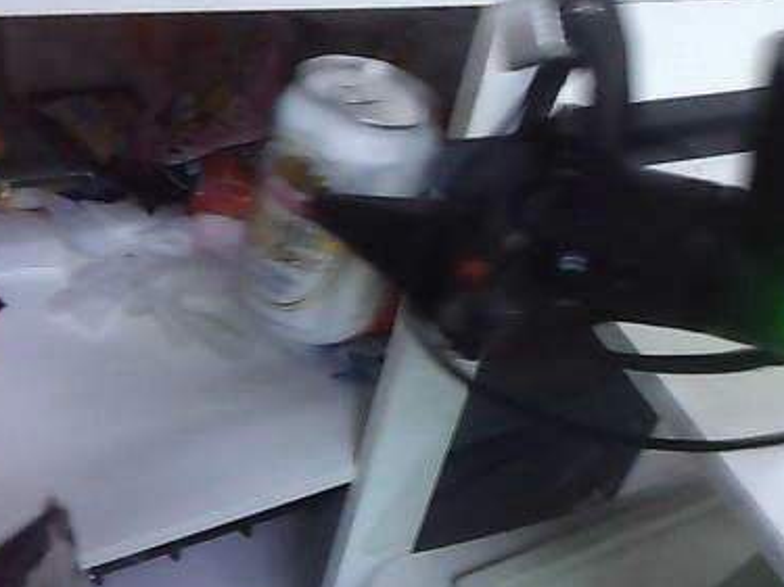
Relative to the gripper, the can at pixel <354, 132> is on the left.
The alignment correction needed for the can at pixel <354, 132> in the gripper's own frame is 6.0 cm left and 8.5 cm down.
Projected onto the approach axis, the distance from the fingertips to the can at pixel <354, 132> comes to 26.8 cm.
